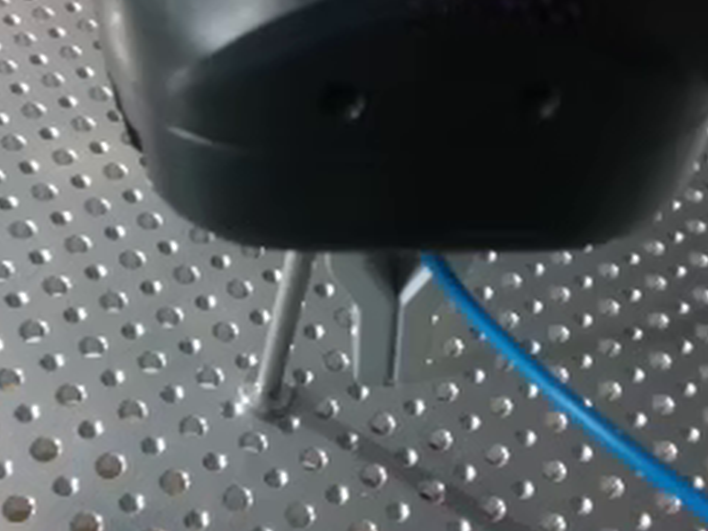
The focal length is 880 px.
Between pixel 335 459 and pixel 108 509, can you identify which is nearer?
pixel 108 509

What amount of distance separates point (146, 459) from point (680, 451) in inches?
7.29

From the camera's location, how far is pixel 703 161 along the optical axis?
0.42 metres

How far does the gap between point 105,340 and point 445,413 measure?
0.388 feet

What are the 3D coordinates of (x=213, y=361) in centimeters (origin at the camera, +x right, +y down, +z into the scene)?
(-4.8, 3.3, 29.6)

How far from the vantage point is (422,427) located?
11.69 inches

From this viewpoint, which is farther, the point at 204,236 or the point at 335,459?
the point at 204,236

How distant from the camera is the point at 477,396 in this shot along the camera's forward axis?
0.31 metres

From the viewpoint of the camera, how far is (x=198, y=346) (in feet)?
0.98

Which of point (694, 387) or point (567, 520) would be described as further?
point (694, 387)

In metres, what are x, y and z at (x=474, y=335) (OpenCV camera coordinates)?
(0.045, 0.026, 0.328)

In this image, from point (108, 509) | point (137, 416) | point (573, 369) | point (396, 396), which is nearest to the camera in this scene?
point (108, 509)

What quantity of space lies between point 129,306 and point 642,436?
18.7 cm

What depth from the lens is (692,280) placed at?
37.0 cm

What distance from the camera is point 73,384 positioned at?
280 mm

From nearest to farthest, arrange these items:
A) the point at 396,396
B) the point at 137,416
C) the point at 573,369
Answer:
the point at 137,416 → the point at 396,396 → the point at 573,369

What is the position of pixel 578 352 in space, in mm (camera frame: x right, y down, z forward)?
(84, 33, 333)

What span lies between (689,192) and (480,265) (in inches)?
4.71

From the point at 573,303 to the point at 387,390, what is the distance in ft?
0.30

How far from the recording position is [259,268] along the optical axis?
32.7 centimetres

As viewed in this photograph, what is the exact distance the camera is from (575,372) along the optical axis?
1.071 feet

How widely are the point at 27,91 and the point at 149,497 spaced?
0.19 metres

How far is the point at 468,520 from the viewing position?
27.8cm
